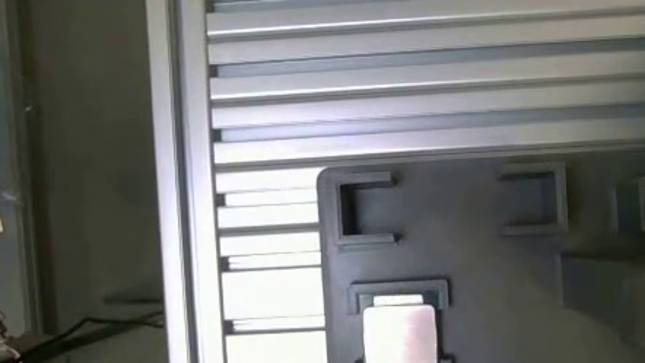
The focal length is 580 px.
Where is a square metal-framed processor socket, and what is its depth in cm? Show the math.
Position in the image: (400, 334)
Endpoints: (363, 343), (436, 340)
Size in pixels = sqrt((436 - 363)^2 + (343 - 340)^2) = 73 px
Real size ≈ 4.2 cm
Depth = focal length * real size / size in pixels = 580 * 4.2 / 73 = 33.4 cm
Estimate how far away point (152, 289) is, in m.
1.18
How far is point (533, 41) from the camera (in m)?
0.35
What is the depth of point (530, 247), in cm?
34.1
